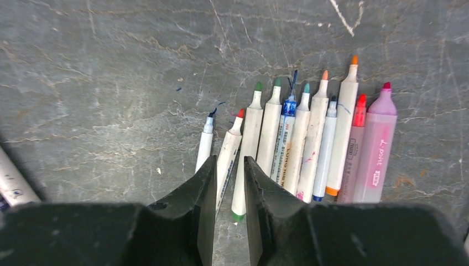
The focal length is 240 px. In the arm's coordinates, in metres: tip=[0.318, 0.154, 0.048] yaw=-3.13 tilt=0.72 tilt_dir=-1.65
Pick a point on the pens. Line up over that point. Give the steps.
Pens: at (301, 138)
Where the gripper would land: (227, 146)
Gap right in the picture ~ 0.057 m
Gap up in the picture ~ 0.006 m
Picture right, in the arm's axes = (cos(yaw), sin(yaw)) = (cos(-3.13), sin(-3.13)) = (-1.000, -0.012)
Picture up, in the arm's axes = (-sin(yaw), cos(yaw)) = (0.012, -1.000)
Move = gap right * picture right + gap up * picture up = 0.057 * (-1.000, -0.012) + 0.006 * (0.012, -1.000) = (-0.057, -0.007) m
New position = tip + move = (0.318, 0.154) + (-0.057, -0.007) = (0.261, 0.147) m
Distance to move = sqrt((-0.057)**2 + (-0.007)**2) = 0.057 m
Lined up to begin with (within 0.02 m)? 0.057 >= 0.02, so no
